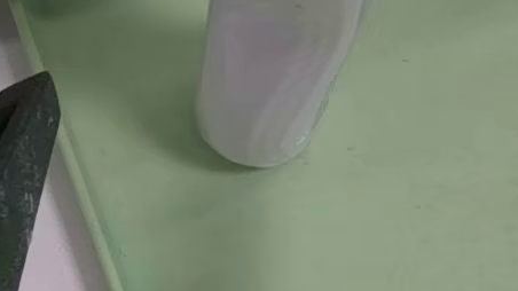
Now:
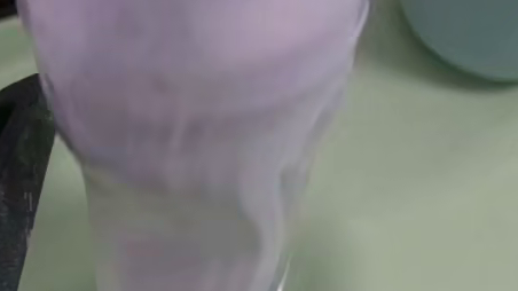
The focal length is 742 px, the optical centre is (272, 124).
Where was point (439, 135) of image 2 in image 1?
[456, 1]
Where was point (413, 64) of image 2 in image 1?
out of view
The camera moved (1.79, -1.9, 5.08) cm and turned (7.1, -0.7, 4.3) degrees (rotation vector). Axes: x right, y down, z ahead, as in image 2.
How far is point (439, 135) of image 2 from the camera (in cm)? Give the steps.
Same point in image 1: (456, 1)
Lens distortion: small
Without the rotation = (456, 1) rotated by (-7.1, 0.7, -4.3) degrees = (457, 80)
Disparity in y = 80 - 135 = -55 px
Pixels from centre = 80 - 124 = -44 px
Depth = (focal length * move down - pixels from centre * move ahead) / disparity = (742 * (-1.9) - (-44) * 5.08) / (-55) = (-1409.8 - (-223.52)) / (-55) = -1186.28 / (-55) = 21.6 cm
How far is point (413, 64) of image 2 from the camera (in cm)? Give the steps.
Same point in image 1: out of view, so can't triangulate
Depth: about 22.9 cm
